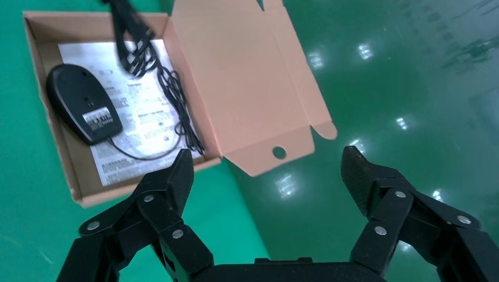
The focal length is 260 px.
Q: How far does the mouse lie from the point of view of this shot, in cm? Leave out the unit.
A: 32.1
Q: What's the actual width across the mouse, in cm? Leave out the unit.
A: 6.4
